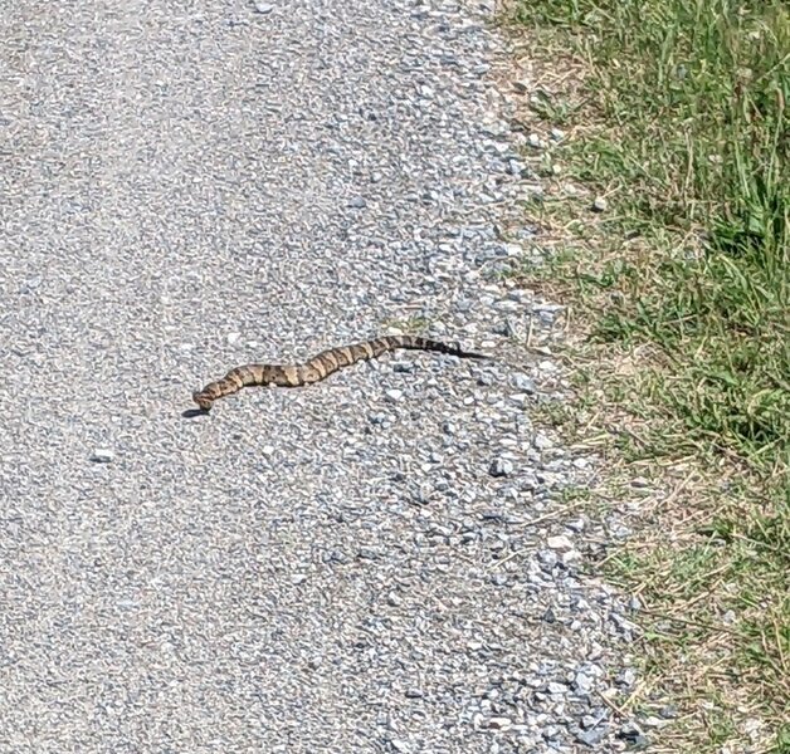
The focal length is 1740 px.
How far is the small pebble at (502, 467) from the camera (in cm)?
627.3
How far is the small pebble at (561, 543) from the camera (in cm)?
593.0
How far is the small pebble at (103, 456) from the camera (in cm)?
649.2
